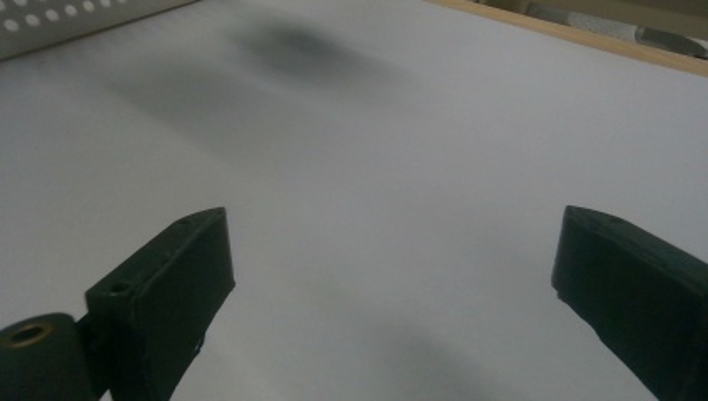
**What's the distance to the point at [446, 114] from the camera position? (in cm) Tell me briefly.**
The point at [446, 114] sits 25 centimeters from the camera.

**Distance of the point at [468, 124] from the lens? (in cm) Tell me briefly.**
The range from the camera to the point at [468, 124] is 24 centimeters.

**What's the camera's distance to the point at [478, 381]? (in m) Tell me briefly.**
The estimated depth of the point at [478, 381] from the camera is 0.13 meters.

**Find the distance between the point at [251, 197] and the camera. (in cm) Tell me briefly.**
The camera is separated from the point at [251, 197] by 20 centimeters.

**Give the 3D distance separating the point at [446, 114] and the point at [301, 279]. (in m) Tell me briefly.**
The distance separating the point at [446, 114] and the point at [301, 279] is roughly 0.16 meters.

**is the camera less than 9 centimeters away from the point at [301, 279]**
no

